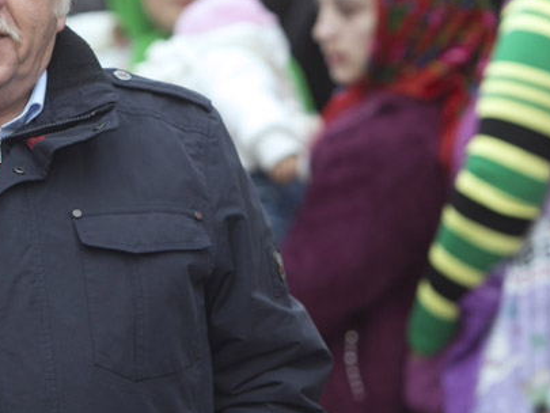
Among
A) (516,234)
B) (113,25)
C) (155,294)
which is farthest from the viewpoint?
(113,25)

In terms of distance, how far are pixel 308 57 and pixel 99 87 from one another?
5560 millimetres

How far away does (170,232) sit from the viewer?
16.2ft

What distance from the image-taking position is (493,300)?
7.64 metres

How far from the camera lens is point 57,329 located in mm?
4722

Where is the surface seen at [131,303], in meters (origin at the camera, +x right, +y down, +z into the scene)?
(-0.21, 0.14, 4.84)

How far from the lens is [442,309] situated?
766 centimetres

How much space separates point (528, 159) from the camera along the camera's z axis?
738 centimetres

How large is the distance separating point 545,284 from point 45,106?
274cm

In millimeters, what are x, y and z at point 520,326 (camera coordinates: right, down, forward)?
(567, 277, 7528)

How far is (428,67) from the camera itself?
8.29 meters

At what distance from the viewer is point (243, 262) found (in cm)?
513

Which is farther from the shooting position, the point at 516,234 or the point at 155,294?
the point at 516,234

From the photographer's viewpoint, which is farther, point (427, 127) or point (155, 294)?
point (427, 127)

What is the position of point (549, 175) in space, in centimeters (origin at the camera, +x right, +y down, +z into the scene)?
(62, -7, 743)

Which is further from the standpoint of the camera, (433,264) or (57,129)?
(433,264)

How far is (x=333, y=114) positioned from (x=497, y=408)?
5.10 feet

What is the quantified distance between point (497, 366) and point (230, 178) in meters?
2.42

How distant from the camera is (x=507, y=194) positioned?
292 inches

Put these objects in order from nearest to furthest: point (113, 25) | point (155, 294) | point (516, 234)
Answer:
point (155, 294) → point (516, 234) → point (113, 25)

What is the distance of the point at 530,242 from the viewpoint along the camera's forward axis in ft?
25.0

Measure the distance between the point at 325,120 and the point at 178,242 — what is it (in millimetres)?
3948

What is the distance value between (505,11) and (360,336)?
0.92 metres
